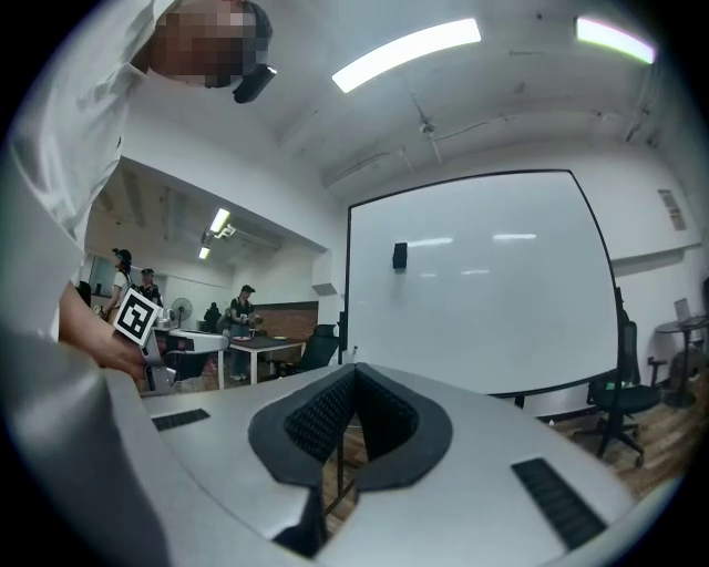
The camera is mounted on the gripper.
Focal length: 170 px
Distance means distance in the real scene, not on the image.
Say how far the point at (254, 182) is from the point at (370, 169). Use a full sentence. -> As the crow flies, the point at (254, 182) to the point at (370, 169) is 1.6 m.
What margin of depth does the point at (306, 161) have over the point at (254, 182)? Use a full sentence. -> Relative to the camera, the point at (306, 161) is deeper than the point at (254, 182) by 0.6 m.
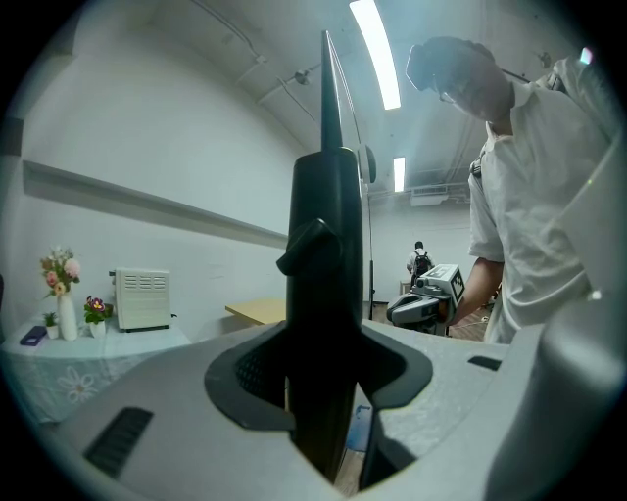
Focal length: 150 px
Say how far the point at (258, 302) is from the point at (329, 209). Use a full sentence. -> As the crow flies, the point at (258, 302) to the point at (329, 209) is 1.6 m.
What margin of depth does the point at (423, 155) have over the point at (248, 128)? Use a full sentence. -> Relative to the camera, the point at (423, 155) is deeper than the point at (248, 128) by 1.1 m.
